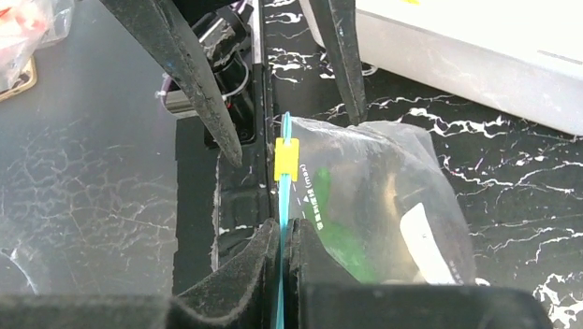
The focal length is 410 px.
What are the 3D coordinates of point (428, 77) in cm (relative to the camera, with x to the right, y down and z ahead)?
(16.3, -10.4, 48.1)

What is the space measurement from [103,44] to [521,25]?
61.5cm

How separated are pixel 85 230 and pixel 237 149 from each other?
441 millimetres

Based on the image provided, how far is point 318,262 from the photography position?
0.099 metres

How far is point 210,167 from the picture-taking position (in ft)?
1.728

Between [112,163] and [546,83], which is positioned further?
[112,163]

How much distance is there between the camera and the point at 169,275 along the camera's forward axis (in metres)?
0.478

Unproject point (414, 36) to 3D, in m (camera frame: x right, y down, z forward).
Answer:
(0.125, -0.130, 0.411)

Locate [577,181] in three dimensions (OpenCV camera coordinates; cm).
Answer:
(31.1, 1.9, 42.4)

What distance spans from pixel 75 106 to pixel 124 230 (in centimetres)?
23.2

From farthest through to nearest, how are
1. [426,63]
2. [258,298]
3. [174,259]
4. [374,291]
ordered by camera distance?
[174,259], [426,63], [258,298], [374,291]

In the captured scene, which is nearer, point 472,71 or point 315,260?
point 315,260

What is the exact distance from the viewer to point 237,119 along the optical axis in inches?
21.51

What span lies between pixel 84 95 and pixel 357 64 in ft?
1.901

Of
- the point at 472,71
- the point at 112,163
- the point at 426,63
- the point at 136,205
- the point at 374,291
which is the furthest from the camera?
the point at 112,163

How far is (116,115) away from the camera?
597mm

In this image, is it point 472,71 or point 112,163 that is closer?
point 472,71

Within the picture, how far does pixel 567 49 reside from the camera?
333mm

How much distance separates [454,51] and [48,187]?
1.794 ft

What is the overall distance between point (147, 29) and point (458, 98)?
0.434 metres

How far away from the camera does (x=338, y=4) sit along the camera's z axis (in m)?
0.149

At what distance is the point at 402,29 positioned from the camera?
40.7cm

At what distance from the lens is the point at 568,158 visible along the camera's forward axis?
43.6 cm
